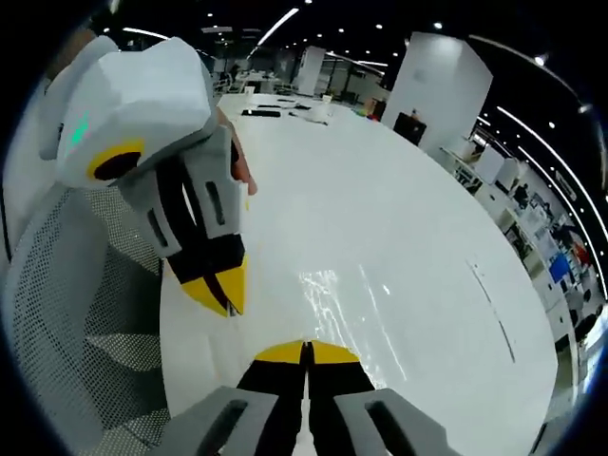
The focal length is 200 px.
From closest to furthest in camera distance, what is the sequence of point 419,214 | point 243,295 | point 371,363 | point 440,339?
1. point 243,295
2. point 371,363
3. point 440,339
4. point 419,214

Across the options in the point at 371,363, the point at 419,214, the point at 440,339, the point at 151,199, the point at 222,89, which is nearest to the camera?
the point at 151,199

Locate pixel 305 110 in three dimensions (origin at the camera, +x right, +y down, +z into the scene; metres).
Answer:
(0.005, -0.687, 0.879)

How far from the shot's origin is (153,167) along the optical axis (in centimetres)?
8.6

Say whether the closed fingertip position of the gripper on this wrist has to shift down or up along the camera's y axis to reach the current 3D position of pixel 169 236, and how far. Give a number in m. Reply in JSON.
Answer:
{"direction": "up", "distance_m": 0.060}

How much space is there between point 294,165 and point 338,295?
313mm

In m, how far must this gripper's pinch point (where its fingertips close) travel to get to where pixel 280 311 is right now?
0.09

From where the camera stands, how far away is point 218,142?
0.300 ft

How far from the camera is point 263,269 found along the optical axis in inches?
9.48

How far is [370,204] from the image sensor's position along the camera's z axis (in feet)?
1.29

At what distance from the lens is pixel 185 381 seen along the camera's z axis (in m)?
0.13

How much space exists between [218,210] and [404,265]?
0.951ft

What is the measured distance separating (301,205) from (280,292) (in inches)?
6.51

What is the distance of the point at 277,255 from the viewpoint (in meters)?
0.26

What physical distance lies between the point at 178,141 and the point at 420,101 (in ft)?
9.29

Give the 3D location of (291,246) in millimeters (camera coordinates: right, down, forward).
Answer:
(-18, 5, 273)

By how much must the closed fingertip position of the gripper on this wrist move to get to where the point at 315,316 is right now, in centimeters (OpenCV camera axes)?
(0.1, 2.8, 8.7)

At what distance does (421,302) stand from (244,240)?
0.893 ft

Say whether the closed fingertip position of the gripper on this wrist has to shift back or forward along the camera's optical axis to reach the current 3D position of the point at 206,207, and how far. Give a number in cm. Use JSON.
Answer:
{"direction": "back", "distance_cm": 2.0}

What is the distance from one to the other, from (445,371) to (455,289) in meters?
0.17

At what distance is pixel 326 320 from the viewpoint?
214 mm

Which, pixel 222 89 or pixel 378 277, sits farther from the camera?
pixel 222 89

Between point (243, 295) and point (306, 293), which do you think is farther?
point (306, 293)

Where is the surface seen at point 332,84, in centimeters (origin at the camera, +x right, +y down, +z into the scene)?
(71.3, -412.5, 397.1)

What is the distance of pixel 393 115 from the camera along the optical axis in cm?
206.5

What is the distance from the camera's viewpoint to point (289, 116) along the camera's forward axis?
0.75m

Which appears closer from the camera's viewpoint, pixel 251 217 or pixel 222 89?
pixel 251 217
